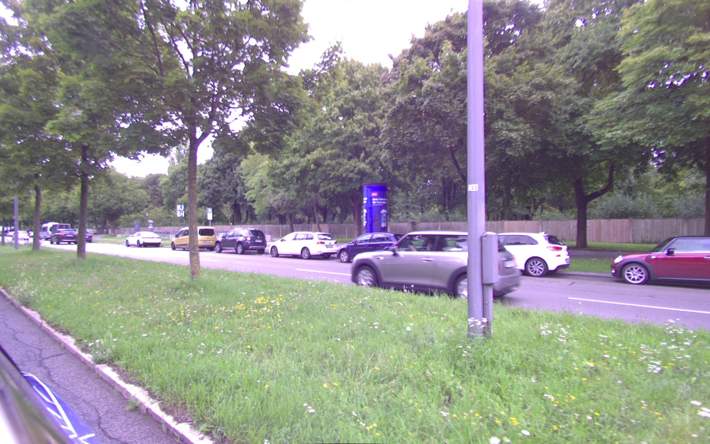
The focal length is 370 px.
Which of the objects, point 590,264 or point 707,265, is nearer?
point 707,265

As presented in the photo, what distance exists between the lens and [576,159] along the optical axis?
18.3 m

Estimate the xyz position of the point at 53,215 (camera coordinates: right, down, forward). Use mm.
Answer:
(-60911, -1111, 75906)

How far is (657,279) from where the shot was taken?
10249mm

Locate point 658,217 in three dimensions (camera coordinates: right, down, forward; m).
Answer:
(23.46, -0.28, 27.97)

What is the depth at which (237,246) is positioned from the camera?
2381 centimetres

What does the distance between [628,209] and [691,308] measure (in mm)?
26024

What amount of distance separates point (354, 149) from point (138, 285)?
18853 mm

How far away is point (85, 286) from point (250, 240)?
50.6 feet

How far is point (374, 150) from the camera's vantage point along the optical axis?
25.1m

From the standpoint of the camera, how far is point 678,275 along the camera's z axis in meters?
9.96

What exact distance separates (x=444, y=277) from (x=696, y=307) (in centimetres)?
465

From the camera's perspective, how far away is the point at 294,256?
2034cm

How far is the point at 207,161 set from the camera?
65.9 metres

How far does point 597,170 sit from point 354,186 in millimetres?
15474

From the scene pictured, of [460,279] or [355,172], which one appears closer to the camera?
[460,279]

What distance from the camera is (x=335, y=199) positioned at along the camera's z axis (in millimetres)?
33807

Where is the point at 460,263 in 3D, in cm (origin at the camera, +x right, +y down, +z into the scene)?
(212, 78, 703)

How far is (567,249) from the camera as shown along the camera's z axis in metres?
12.3

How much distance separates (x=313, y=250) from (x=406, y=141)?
7.61 meters

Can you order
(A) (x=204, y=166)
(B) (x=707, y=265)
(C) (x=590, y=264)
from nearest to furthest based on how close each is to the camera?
(B) (x=707, y=265) → (C) (x=590, y=264) → (A) (x=204, y=166)

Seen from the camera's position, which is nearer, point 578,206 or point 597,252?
point 597,252

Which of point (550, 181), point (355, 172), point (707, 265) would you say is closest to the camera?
point (707, 265)
